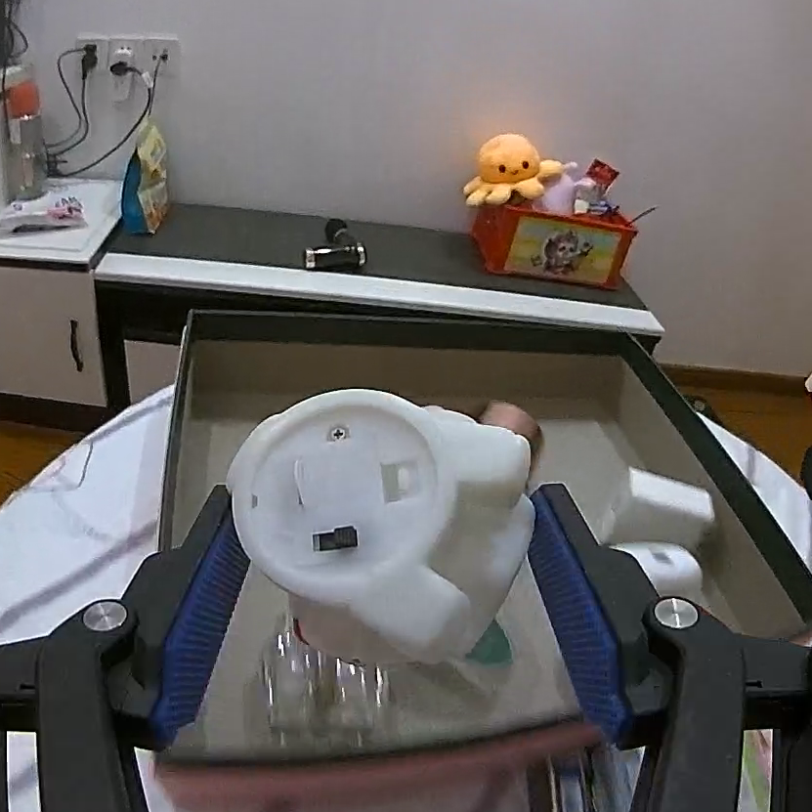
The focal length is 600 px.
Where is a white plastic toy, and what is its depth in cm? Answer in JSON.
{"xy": [379, 511], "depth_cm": 9.6}
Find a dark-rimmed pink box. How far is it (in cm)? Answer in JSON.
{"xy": [721, 472], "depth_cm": 28.7}
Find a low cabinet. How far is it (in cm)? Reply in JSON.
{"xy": [379, 277], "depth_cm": 119.5}
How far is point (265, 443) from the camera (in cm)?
10.9
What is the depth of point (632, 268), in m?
1.58
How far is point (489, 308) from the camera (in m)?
1.16
